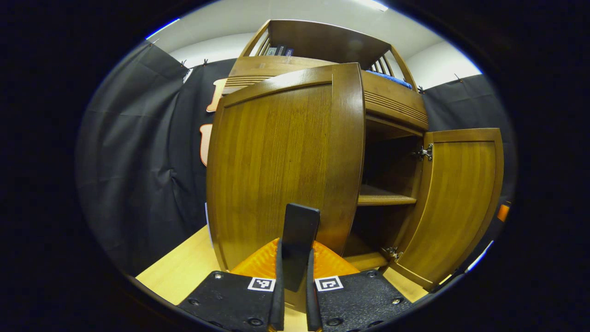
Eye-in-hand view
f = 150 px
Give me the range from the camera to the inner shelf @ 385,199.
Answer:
In this image, the depth of the inner shelf @ 385,199 is roughly 33.1 centimetres.
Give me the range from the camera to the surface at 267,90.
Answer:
In this image, the depth of the surface at 267,90 is roughly 18.2 centimetres.
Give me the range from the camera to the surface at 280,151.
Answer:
In this image, the depth of the surface at 280,151 is roughly 16.5 centimetres.
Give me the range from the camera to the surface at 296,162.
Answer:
In this image, the depth of the surface at 296,162 is roughly 15.7 centimetres.
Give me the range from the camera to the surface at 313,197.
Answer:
In this image, the depth of the surface at 313,197 is roughly 14.7 centimetres.
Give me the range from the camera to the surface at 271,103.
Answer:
In this image, the depth of the surface at 271,103 is roughly 17.6 centimetres.
